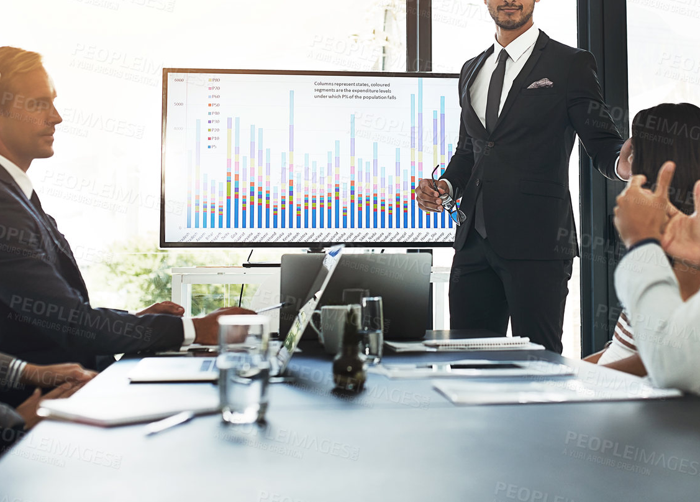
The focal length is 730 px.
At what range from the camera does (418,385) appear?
1.25 meters

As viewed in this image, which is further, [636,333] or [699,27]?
[699,27]

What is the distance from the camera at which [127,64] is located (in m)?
3.17

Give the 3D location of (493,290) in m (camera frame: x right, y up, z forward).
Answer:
(0.55, -0.15, 2.86)

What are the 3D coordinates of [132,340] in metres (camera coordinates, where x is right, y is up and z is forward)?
(-0.51, -0.21, 1.73)

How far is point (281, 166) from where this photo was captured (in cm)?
308

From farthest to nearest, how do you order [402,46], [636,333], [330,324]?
[402,46], [330,324], [636,333]

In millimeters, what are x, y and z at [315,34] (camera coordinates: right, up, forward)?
(-155, 964, 3222)

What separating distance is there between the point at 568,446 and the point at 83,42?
2.92 metres

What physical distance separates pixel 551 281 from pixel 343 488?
2188 millimetres

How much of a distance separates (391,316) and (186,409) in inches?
36.2

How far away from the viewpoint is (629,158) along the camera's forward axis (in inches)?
102

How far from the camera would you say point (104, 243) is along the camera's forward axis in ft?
10.5

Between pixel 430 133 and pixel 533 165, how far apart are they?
522mm

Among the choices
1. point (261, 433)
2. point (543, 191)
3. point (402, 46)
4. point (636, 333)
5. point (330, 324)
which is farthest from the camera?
point (402, 46)

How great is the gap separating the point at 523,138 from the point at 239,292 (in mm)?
1367

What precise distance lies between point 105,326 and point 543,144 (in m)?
1.80

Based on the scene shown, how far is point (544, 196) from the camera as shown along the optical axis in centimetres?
278

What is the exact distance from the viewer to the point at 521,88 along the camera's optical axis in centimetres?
283

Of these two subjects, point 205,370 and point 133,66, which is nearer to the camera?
point 205,370

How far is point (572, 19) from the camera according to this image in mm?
3429

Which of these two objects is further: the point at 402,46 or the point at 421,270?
the point at 402,46

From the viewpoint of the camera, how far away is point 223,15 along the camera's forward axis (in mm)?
3178
